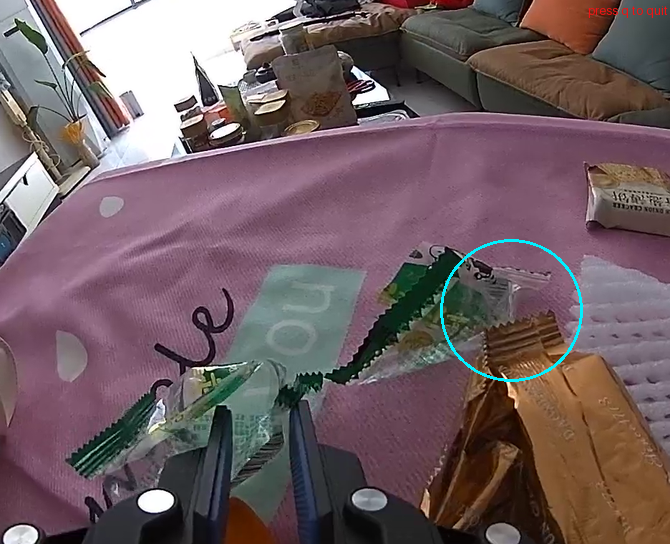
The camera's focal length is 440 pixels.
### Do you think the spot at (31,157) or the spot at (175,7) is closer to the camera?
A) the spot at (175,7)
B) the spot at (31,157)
B

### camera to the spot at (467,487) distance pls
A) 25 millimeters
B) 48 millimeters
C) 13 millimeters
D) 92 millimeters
D

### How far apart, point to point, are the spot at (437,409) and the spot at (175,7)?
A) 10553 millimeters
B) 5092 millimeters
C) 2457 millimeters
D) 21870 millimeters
B

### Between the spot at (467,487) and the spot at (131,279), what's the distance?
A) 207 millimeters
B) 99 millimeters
A

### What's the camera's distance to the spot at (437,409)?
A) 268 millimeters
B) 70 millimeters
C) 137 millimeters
C

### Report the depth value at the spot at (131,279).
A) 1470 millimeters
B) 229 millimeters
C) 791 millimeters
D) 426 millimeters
B

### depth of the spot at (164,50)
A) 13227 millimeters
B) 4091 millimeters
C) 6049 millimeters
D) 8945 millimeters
B

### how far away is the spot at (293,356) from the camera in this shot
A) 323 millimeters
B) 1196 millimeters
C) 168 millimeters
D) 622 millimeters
C

